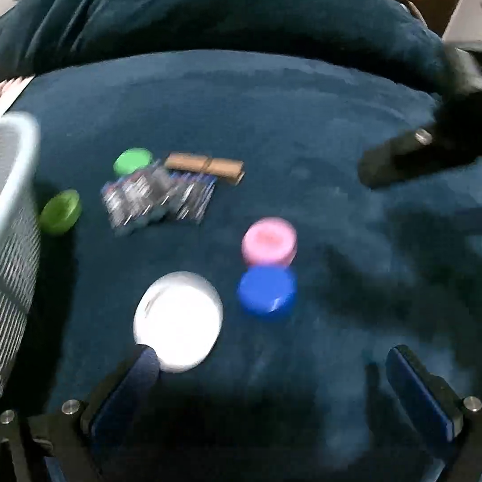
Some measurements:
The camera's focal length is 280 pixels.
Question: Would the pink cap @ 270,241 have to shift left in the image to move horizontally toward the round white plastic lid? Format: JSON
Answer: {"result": "yes"}

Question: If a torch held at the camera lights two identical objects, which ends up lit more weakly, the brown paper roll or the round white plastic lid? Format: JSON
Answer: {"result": "the brown paper roll"}

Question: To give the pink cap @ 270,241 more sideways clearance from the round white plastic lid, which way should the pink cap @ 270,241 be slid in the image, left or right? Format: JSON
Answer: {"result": "right"}

